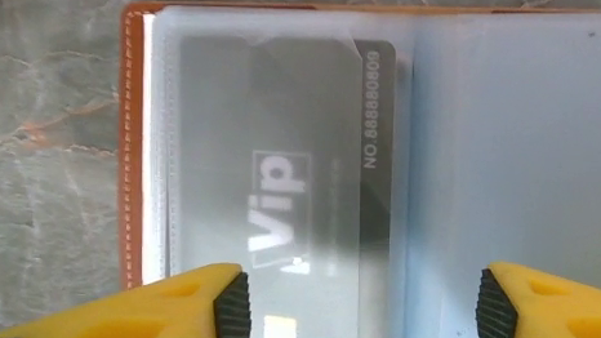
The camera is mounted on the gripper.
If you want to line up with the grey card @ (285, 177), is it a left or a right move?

left

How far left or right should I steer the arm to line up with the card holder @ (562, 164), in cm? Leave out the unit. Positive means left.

-4.1

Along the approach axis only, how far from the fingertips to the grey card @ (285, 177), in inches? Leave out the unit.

1.3

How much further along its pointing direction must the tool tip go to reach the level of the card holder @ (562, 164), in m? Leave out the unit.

0.018

